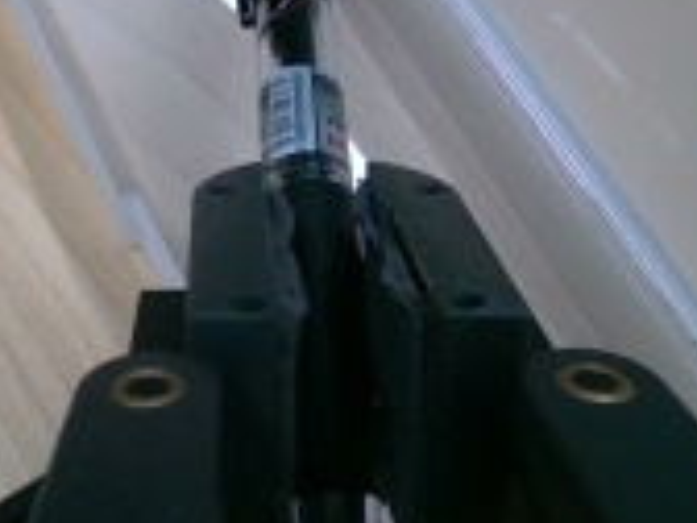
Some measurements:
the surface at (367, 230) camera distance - 96 mm
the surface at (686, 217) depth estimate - 179 mm
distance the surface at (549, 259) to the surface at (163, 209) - 71 mm
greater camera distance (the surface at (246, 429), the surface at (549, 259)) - the surface at (549, 259)
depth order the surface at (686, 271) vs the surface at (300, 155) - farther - the surface at (686, 271)
